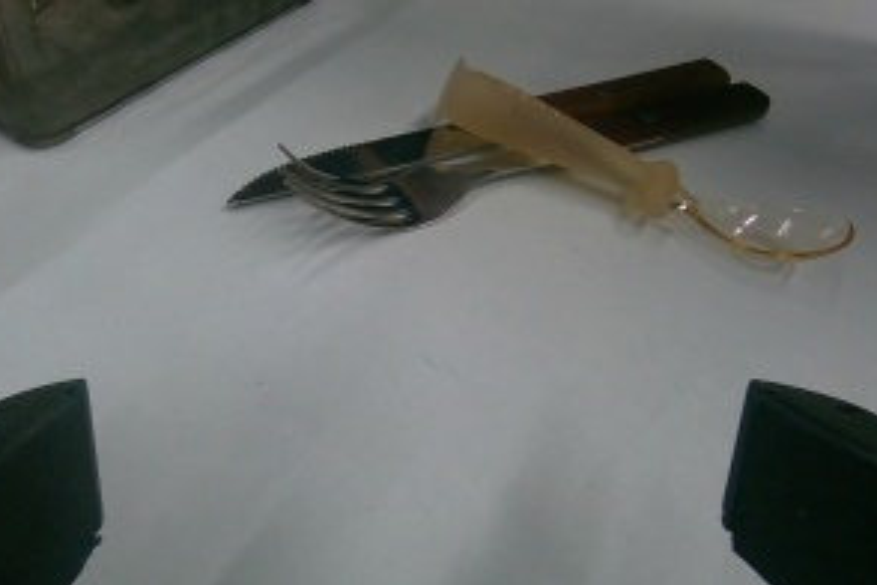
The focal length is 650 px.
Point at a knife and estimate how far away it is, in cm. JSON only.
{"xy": [666, 105], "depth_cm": 23.3}
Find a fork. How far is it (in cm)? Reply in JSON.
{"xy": [401, 201], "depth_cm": 19.3}
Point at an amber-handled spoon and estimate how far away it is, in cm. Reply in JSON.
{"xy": [490, 108], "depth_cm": 20.1}
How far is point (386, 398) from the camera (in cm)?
15.4
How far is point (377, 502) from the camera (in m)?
0.137
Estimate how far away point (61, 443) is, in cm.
7.7
